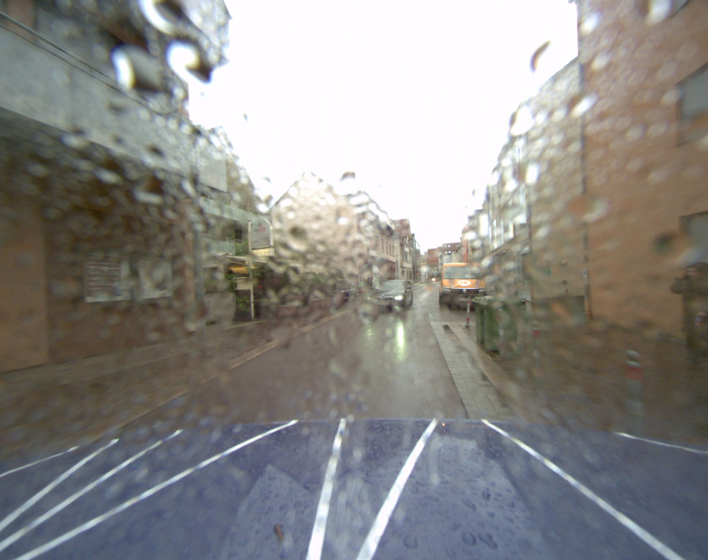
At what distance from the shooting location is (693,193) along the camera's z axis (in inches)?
231

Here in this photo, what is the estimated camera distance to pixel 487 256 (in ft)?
97.2

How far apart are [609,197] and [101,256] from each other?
1265cm

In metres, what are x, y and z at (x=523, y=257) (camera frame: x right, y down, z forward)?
(9.29, -1.25, 15.51)

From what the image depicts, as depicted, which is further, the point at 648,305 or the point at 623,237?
the point at 623,237

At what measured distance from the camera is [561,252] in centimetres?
1284

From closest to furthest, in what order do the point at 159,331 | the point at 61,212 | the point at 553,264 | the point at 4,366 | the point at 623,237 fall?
the point at 4,366, the point at 61,212, the point at 159,331, the point at 623,237, the point at 553,264

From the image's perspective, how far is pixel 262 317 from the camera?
12510mm

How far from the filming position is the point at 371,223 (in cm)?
2549

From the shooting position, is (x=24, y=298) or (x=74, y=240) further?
(x=74, y=240)

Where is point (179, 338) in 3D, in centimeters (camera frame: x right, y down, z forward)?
(-459, 152, 697)

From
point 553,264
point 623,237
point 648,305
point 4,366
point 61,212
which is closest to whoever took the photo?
point 4,366

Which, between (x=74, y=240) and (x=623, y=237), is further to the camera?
(x=623, y=237)

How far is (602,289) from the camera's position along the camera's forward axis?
839cm

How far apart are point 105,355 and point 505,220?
2245cm

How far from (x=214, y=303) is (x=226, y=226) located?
44.3 feet

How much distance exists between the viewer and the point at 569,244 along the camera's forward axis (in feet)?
41.7

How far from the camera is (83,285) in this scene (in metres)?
5.13

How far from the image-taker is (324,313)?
12765mm

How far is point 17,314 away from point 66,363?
114 cm

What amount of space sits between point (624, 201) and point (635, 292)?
2428 millimetres

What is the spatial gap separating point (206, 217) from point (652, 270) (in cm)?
2203

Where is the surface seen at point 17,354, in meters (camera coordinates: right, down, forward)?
(-5.52, 1.22, 4.27)
